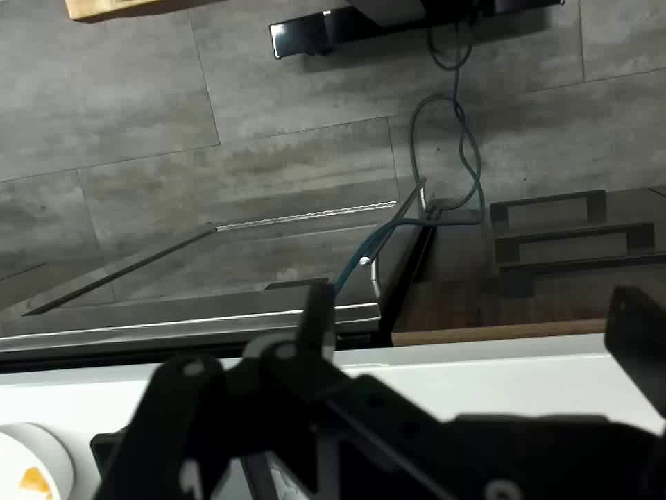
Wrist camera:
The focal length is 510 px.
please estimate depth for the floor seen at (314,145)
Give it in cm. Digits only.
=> 130.7
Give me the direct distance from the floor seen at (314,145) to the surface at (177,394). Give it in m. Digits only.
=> 1.240
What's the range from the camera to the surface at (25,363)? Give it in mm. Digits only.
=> 670
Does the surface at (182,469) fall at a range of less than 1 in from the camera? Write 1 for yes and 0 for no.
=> 0
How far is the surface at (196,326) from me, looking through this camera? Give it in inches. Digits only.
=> 22.4
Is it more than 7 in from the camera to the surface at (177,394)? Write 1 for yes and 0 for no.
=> 0
